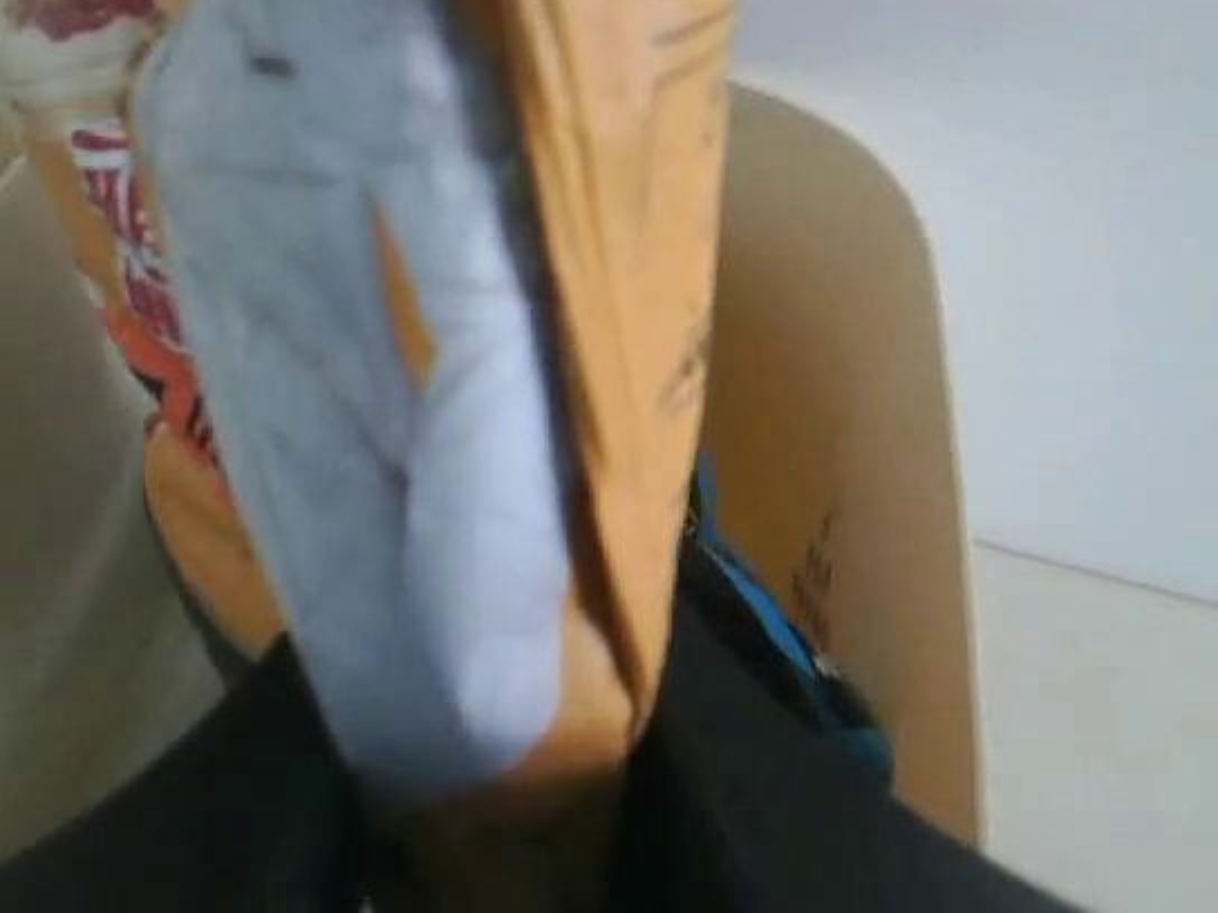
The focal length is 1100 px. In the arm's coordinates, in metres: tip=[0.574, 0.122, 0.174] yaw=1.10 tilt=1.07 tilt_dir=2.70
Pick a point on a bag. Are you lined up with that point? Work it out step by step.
Bag: pixel (437, 292)
Spot straight below the gripper: (492, 625)
Gap right in the picture ≈ -0.001 m
Gap up in the picture ≈ -0.011 m (measured parallel to the ground, though from here the point appears above the landing spot)
Picture right, in the arm's axes = (cos(yaw), sin(yaw)) = (cos(1.10), sin(1.10)) = (0.454, 0.891)
Picture up, in the arm's axes = (-sin(yaw), cos(yaw)) = (-0.891, 0.454)
Move = gap right × picture right + gap up × picture up = -0.001 × (0.454, 0.891) + (-0.011) × (-0.891, 0.454) = (0.009, -0.006) m
Target = tip + move = (0.574, 0.122) + (0.009, -0.006) = (0.583, 0.116) m
Distance to move = √(0.009² + (-0.006)²) = 0.011 m
Lined up (within 0.02 m)? 0.011 < 0.02, so yes
